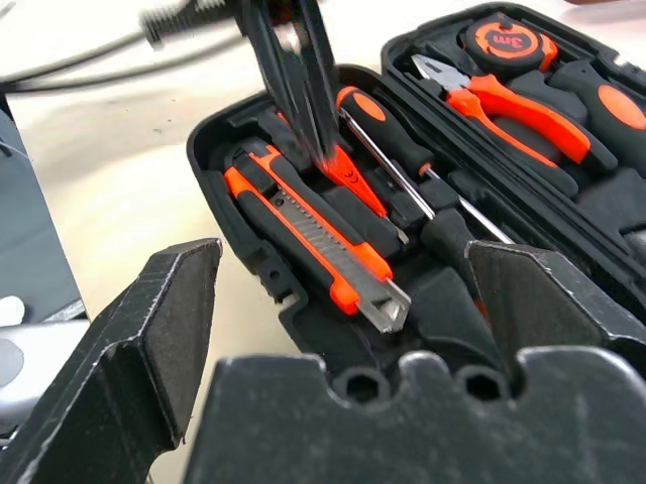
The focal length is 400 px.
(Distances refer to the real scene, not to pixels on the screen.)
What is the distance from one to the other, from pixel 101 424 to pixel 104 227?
0.222 meters

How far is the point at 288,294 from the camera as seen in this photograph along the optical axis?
19.3 cm

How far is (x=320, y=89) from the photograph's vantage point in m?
0.174

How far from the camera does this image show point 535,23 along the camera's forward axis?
0.308m

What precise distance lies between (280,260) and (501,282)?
4.96 inches

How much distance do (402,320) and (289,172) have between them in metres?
0.106

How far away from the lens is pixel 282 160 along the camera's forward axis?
0.774ft

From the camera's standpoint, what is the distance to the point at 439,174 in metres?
0.237

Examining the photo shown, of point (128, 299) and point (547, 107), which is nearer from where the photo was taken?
point (128, 299)

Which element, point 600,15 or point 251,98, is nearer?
point 251,98

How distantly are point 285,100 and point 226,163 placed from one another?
0.089 metres

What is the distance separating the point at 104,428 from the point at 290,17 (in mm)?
167

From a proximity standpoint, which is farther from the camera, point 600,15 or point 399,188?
point 600,15

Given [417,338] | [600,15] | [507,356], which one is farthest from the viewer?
[600,15]

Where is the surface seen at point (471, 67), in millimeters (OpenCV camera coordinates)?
(107, -122, 286)

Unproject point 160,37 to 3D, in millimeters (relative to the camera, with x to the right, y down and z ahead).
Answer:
(-72, -90, 178)

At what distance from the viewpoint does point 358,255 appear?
0.192 meters

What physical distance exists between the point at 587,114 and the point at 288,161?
191 mm

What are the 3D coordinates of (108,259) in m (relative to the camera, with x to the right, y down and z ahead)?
(-0.126, 0.013, 0.235)

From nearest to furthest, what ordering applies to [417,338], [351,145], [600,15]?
[417,338] → [351,145] → [600,15]

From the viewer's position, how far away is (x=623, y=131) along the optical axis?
0.239m

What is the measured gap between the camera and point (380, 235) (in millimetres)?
209

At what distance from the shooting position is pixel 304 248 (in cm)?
19.9
